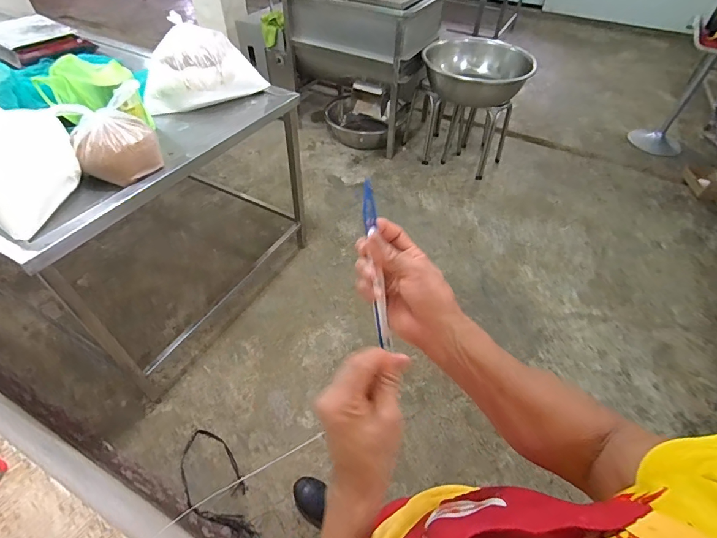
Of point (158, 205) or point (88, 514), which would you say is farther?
point (158, 205)

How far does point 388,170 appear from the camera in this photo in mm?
2506

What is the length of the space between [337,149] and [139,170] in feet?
5.950

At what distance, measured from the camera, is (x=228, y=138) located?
4.402 ft

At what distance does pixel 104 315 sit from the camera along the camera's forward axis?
5.768ft

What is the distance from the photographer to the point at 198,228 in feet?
6.970

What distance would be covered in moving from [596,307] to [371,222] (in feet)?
6.205

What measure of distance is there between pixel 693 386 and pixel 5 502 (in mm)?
2218

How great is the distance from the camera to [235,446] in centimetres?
136.0

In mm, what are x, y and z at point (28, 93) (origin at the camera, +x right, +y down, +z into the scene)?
(-1058, -563, 1223)

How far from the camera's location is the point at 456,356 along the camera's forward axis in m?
0.393

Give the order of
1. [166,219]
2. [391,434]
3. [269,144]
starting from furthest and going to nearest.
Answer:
[269,144]
[166,219]
[391,434]

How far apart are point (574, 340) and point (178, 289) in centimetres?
186.7

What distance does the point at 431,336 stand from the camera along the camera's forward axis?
39.1 cm

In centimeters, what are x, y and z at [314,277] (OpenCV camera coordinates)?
(-22.5, 4.5, 192.9)

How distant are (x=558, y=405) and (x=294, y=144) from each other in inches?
58.85

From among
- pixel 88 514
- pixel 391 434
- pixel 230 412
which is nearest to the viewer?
pixel 391 434

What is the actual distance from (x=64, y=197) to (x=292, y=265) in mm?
1070

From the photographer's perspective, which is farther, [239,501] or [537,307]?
[537,307]

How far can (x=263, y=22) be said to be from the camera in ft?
8.089

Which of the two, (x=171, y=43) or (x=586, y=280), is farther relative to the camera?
(x=586, y=280)

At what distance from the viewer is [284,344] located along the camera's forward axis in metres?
1.645

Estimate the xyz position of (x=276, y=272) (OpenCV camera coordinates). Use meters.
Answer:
(-0.408, 0.017, 1.891)
